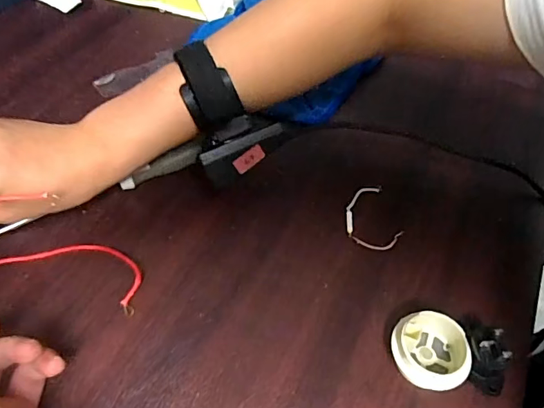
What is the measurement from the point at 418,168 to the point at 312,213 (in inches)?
4.02

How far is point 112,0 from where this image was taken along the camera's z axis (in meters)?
0.544

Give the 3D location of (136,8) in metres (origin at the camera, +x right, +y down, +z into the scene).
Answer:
(-0.158, -0.228, 0.537)

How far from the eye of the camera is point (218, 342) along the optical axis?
0.951ft

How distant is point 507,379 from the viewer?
0.275 meters

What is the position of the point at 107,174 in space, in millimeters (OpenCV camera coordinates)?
(-109, -20, 306)

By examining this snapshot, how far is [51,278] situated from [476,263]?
30.3 centimetres

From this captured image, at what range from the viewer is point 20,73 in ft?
1.474

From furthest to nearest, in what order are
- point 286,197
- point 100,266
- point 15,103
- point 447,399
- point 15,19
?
point 15,19 → point 15,103 → point 286,197 → point 100,266 → point 447,399

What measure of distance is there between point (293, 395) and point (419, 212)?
175 millimetres

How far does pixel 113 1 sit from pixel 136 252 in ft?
1.184

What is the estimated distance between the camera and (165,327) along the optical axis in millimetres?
294

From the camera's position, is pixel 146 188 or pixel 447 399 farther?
pixel 146 188

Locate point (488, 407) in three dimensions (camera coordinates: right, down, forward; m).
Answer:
(0.129, 0.121, 0.267)

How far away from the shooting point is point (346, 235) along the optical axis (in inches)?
13.50

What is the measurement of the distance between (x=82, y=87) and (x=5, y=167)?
20.4 cm

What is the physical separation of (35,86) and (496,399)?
0.462 m

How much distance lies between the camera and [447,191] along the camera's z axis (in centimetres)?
37.4

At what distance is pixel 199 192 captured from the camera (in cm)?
35.8

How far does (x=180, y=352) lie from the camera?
11.26 inches

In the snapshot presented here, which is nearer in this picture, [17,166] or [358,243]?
[17,166]

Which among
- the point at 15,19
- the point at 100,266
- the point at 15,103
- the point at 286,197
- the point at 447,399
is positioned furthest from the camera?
the point at 15,19

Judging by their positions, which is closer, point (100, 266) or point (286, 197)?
point (100, 266)
